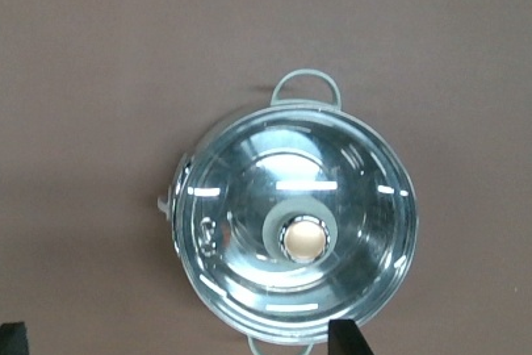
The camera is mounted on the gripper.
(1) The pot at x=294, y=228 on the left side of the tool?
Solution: No.
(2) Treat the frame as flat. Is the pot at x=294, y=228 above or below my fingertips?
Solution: Above.
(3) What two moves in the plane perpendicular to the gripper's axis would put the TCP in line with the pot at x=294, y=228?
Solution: Right: 8.8cm / down: 4.9cm.
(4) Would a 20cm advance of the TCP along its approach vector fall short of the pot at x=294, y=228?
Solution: Yes.
